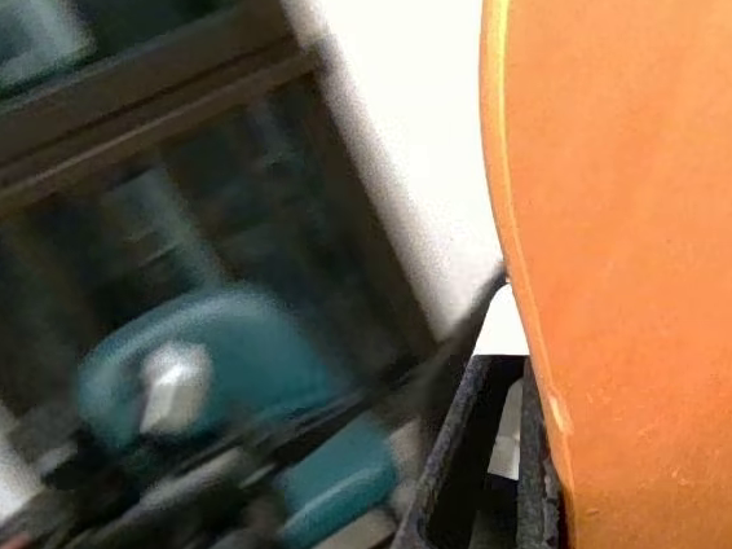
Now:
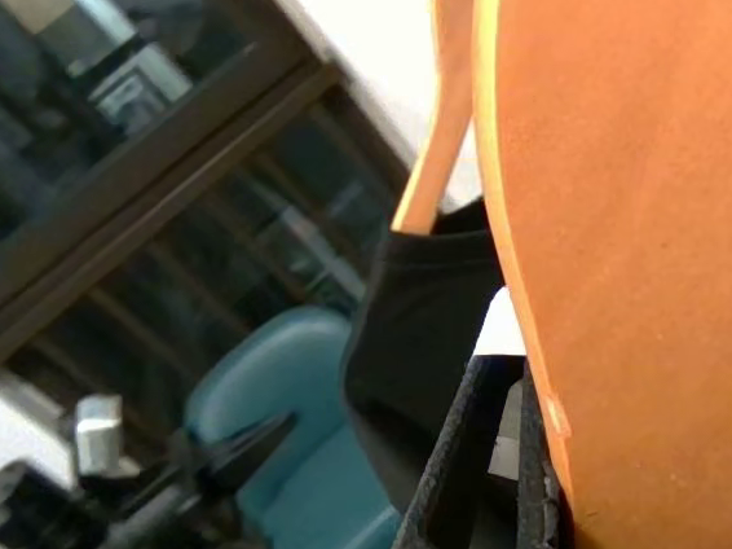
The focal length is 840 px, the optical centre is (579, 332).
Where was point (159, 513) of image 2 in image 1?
[210, 484]
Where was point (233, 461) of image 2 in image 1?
[292, 442]
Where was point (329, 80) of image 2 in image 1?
[304, 63]
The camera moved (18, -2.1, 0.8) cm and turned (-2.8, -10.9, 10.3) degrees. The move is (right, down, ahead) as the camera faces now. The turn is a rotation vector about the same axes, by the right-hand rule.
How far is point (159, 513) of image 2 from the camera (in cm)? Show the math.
In image 1: (210, 484)
Lens distortion: small
Without the rotation = (210, 484) rotated by (2.8, 10.9, -10.3) degrees = (416, 480)
Disparity in x = 416 - 159 = 257 px
Pixels from centre = 416 - 579 = -163 px
Depth = (focal length · move right - pixels from centre · move ahead) / disparity = (840 · 18 - (-163) · 0.8) / 257 = (15120 - (-130.4)) / 257 = 15250.4 / 257 = 59.3 cm
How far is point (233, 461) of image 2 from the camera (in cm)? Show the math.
In image 1: (292, 442)
Lens distortion: small
Without the rotation = (292, 442) rotated by (2.8, 10.9, -10.3) degrees = (481, 430)
Disparity in x = 481 - 233 = 248 px
Pixels from centre = 481 - 579 = -98 px
Depth = (focal length · move right - pixels from centre · move ahead) / disparity = (840 · 18 - (-98) · 0.8) / 248 = (15120 - (-78.4)) / 248 = 15198.4 / 248 = 61.3 cm
